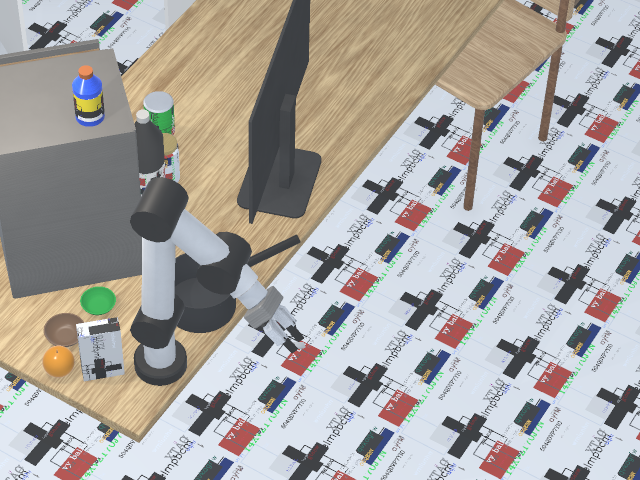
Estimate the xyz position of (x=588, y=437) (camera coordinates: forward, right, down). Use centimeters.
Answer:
(519.8, 73.0, 53.7)

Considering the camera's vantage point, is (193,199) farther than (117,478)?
No

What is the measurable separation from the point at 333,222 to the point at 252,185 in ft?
4.56

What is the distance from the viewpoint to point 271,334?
4046 millimetres

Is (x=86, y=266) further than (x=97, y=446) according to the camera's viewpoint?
No

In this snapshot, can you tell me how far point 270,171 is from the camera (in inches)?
177.26

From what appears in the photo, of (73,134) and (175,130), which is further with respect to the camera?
(175,130)

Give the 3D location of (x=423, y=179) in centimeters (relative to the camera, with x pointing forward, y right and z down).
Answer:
(579.5, 31.4, -18.3)

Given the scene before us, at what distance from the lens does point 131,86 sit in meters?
4.89

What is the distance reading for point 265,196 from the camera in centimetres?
464.1

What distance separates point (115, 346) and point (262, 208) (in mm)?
596

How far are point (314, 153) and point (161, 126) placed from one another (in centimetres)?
38.4

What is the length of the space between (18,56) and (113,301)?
61.2 cm

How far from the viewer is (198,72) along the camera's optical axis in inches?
193.86

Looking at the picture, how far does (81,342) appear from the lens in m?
4.17

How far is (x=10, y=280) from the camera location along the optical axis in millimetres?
4384

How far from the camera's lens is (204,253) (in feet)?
13.02
